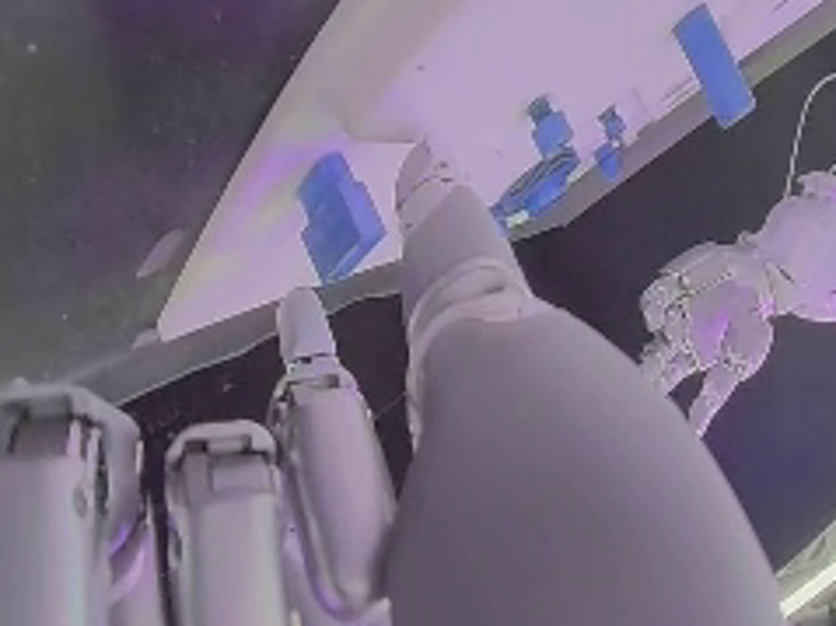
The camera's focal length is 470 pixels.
Can I get the width of the blue block @ (341, 222)? Use cm. Tell me briefly.
From the image, the width of the blue block @ (341, 222) is estimated at 2.1 cm.
